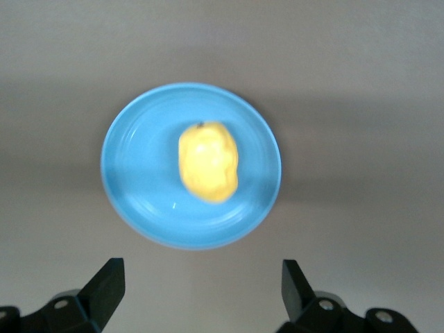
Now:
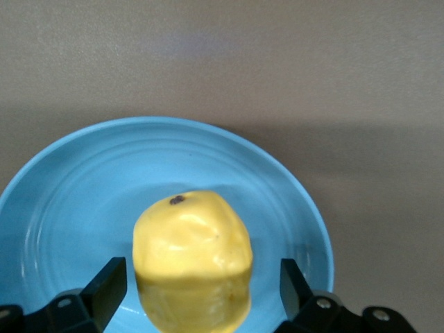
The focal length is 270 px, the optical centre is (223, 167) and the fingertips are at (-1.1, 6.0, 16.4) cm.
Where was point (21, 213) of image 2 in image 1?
[117, 135]
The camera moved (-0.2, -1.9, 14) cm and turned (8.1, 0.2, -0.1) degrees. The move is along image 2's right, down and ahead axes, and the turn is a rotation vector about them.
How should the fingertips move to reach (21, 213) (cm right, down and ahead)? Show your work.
Match in image 1: (117, 135)
Lens distortion: small
Without the rotation = (117, 135) rotated by (-8.1, -0.2, 0.1) degrees = (117, 173)
Disparity in x = 117 - 21 = 96 px
Pixels from centre = 117 - 223 = -106 px
Depth = (focal length * move right - pixels from centre * move ahead) / disparity = (270 * (-0.2) - (-106) * 14) / 96 = (-54 - (-1484)) / 96 = 1430 / 96 = 14.9 cm
Right of the camera ~ -11.4 cm
Down from the camera ~ 2.6 cm
From the fingertips = (right, down, depth) - fingertips = (-11.4, 2.6, 14.9) - (-1.1, 6.0, 16.4) = (-10.3, -3.4, -1.5) cm
Would the fingertips close on that exact spot? no
